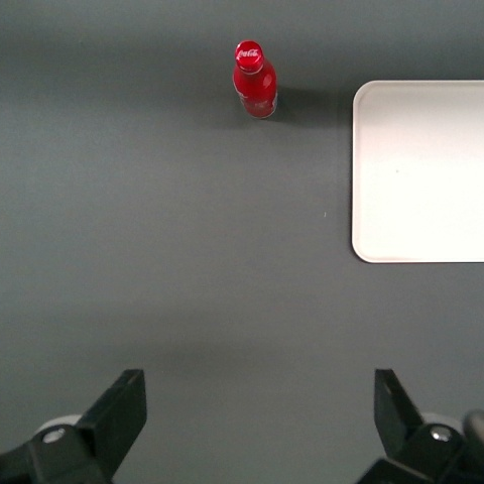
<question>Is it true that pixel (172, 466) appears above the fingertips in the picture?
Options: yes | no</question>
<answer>no</answer>
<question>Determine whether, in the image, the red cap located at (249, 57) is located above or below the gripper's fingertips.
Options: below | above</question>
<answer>above</answer>
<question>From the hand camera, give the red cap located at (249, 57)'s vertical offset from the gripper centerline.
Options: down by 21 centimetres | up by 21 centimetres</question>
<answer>up by 21 centimetres</answer>
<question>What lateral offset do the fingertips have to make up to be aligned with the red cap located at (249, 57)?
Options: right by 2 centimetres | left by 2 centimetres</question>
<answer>left by 2 centimetres</answer>
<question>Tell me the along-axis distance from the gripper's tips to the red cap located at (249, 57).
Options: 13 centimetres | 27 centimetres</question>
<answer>27 centimetres</answer>
